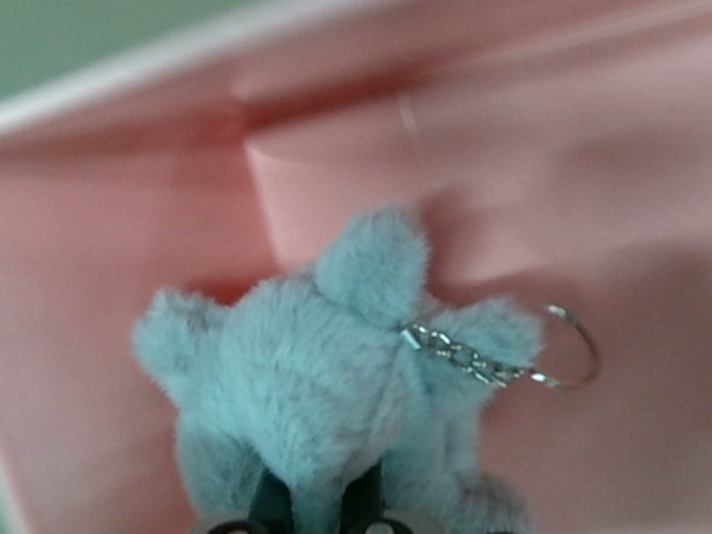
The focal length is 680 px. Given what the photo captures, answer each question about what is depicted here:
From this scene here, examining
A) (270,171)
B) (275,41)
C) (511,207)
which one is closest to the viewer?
(275,41)

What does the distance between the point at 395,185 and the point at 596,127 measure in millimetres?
57

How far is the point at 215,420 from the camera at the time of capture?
146 mm

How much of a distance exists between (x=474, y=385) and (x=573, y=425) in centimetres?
4.7

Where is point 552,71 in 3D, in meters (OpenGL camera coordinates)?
(0.047, 0.047, -0.159)

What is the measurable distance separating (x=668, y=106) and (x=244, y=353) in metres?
0.11

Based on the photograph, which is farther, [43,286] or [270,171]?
[270,171]

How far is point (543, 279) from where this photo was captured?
0.18 meters

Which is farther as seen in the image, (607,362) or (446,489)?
(607,362)

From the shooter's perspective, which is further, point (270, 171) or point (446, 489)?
point (270, 171)

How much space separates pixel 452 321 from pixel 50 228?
0.10 meters

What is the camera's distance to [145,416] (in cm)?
18.1

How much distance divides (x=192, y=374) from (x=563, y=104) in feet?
0.35

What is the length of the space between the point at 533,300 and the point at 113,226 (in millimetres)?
111

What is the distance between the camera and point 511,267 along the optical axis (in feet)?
0.60

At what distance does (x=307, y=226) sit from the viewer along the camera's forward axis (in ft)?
0.69

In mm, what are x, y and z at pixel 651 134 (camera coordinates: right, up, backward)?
(68, 30, -153)

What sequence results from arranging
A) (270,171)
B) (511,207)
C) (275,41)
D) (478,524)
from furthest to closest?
1. (270,171)
2. (511,207)
3. (478,524)
4. (275,41)

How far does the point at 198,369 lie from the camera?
0.15m

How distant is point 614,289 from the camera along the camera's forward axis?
17.0 centimetres

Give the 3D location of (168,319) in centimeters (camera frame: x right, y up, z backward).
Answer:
(-4.3, -1.2, -15.6)

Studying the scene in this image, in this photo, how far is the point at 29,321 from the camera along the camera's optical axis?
0.16m

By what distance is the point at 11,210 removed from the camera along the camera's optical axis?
155mm
